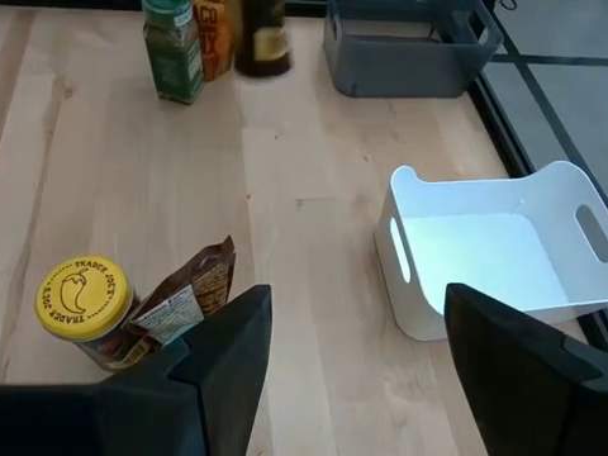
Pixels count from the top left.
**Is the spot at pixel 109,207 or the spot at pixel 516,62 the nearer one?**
I'd say the spot at pixel 109,207.

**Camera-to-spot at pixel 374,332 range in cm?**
Depth: 35.3 cm.

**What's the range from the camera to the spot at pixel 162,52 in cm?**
Roughly 40.9 cm.

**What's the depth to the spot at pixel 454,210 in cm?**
I'd estimate 41.2 cm.

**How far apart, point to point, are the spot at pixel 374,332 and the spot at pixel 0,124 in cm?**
I get 41.9 cm.

